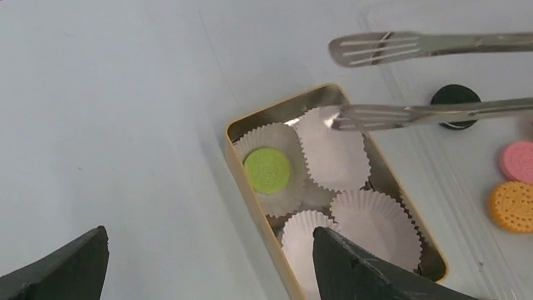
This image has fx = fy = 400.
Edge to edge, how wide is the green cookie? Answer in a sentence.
The breadth of the green cookie is about 0.042 m.

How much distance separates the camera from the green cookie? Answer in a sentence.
In this image, the depth of the green cookie is roughly 0.369 m.

